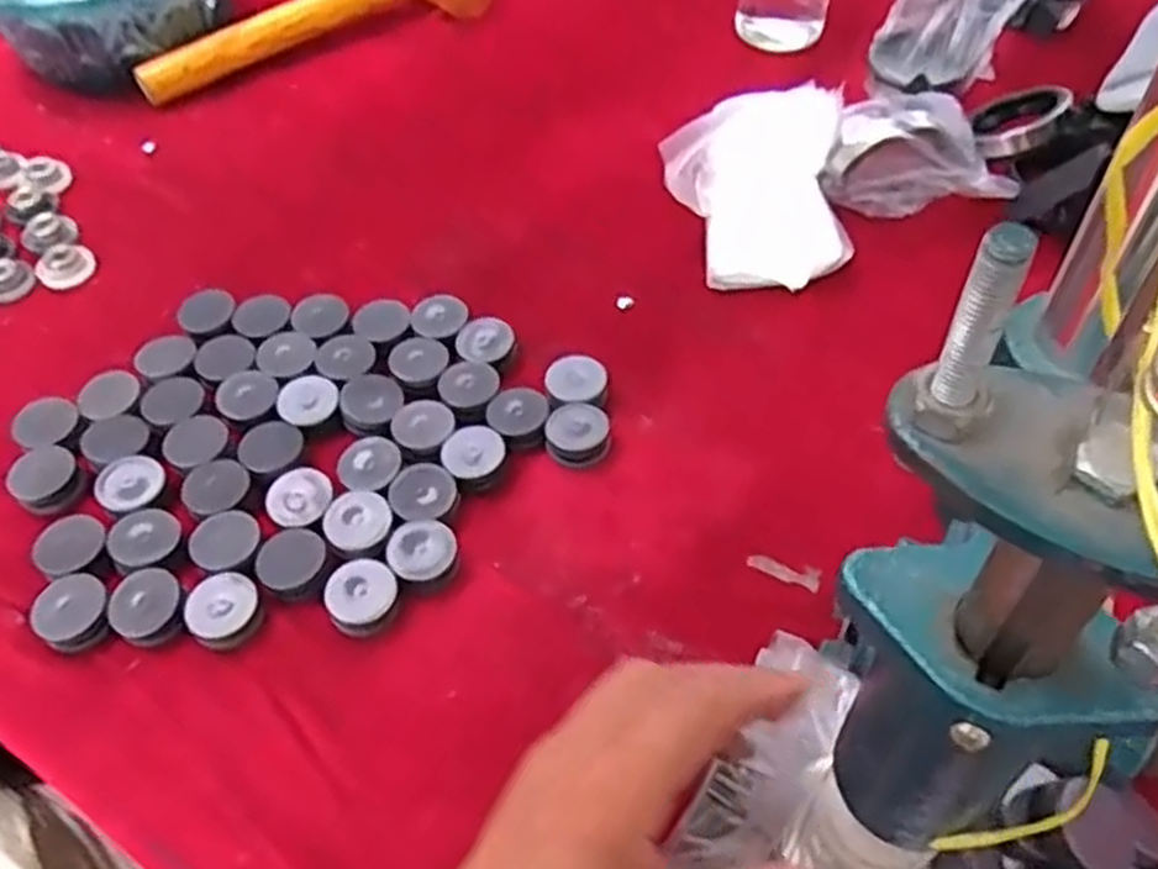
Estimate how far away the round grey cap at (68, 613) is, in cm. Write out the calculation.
Edge pixels: (70, 574), (70, 654)
Real span ≈ 3.8 cm
Span in the image = 654 − 574 = 80 px
Focal length ≈ 940 px
Distance from the camera = focal length × real span ÷ span in the image = 940 × 3.8 ÷ 80 = 44.6 cm
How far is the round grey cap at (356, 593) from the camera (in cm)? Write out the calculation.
Edge pixels: (361, 558), (361, 637)
Real span ≈ 3.7 cm
Span in the image = 637 − 558 = 79 px
Distance from the camera = focal length × real span ÷ span in the image = 940 × 3.7 ÷ 79 = 44.0 cm
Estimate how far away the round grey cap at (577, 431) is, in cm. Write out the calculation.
Edge pixels: (544, 435), (610, 435)
Real span ≈ 3.6 cm
Span in the image = 610 − 544 = 66 px
Distance from the camera = focal length × real span ÷ span in the image = 940 × 3.6 ÷ 66 = 51.3 cm
